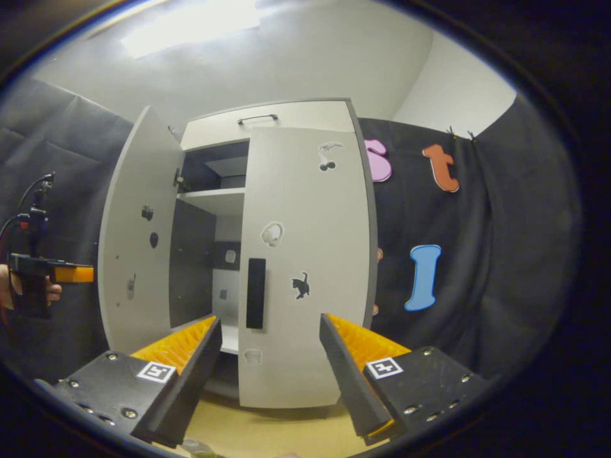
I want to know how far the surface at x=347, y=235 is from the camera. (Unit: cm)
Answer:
42.0
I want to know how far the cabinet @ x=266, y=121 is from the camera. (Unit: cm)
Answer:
49.3
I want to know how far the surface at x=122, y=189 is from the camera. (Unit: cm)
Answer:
27.3
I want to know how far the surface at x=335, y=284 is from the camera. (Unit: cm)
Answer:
40.3
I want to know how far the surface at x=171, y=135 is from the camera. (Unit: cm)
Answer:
41.0
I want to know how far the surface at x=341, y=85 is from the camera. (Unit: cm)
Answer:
141.2
